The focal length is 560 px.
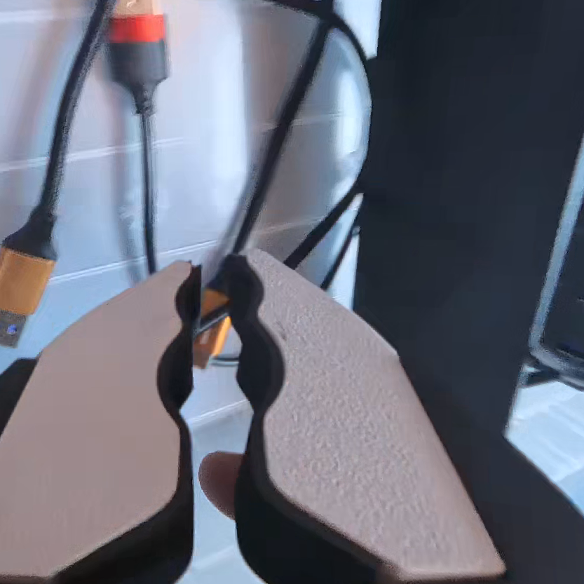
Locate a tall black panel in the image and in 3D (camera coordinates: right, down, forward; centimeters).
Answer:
(510,38), at (4.9, -5.9, 14.1)

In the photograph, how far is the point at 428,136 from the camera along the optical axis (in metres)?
0.170

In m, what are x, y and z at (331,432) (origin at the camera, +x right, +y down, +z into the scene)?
(0.005, 0.020, 0.082)

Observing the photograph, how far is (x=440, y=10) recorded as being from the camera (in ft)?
0.514

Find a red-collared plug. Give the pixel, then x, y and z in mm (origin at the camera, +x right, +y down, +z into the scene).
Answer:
(140, 38), at (-40, -64, 139)

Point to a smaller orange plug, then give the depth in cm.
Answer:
[15, 292], 14.6 cm

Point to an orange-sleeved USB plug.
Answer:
[215, 329]

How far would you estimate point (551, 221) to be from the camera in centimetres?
14.0

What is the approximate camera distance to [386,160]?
188mm

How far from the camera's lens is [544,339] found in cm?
24.6

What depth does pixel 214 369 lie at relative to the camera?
205 millimetres

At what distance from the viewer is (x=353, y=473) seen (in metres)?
0.076

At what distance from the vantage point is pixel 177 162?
0.166m
